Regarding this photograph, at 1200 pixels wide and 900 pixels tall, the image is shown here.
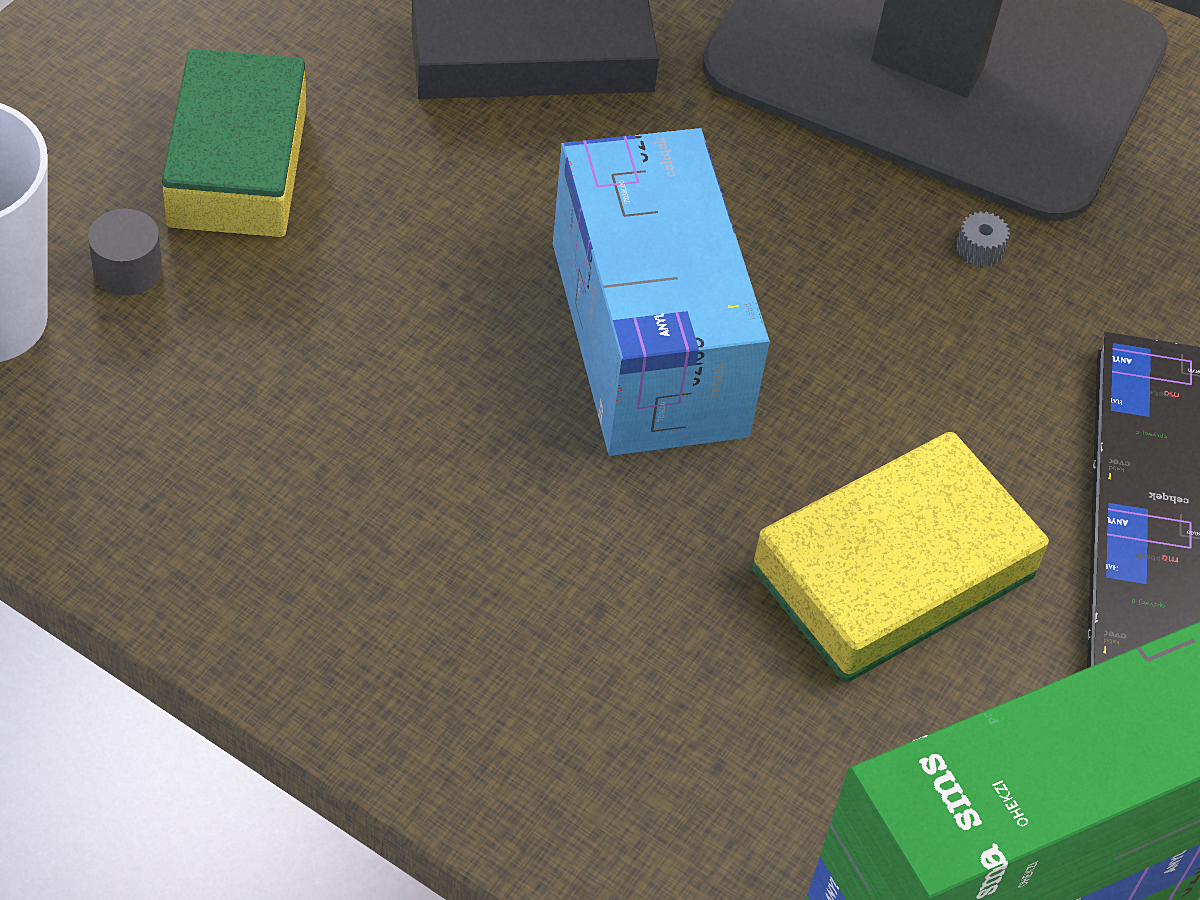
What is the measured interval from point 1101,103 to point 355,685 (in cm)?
52.2

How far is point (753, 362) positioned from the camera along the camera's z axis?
3.668 ft

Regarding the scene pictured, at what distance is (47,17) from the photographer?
1.295 metres

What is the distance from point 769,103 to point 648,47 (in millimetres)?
70

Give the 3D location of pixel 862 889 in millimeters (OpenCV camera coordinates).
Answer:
(94, 158, 883)

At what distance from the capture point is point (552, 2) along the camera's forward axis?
129.3 cm

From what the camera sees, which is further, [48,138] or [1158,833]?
[48,138]

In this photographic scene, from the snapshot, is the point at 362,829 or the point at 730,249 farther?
the point at 730,249

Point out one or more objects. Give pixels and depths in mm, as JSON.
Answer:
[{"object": "sponge", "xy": [898, 555], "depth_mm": 1097}]

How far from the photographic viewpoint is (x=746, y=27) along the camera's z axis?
1316 millimetres

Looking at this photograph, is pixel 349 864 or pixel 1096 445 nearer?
pixel 1096 445

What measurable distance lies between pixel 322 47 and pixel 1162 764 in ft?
2.098

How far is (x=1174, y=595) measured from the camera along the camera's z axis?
1.114m

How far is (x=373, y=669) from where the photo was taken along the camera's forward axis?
107.8cm

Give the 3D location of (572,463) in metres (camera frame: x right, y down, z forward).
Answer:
(-0.013, 0.006, 1.151)

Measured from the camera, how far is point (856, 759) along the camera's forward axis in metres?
1.069

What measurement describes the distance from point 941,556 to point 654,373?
0.152m

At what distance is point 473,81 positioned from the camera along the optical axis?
4.178 feet
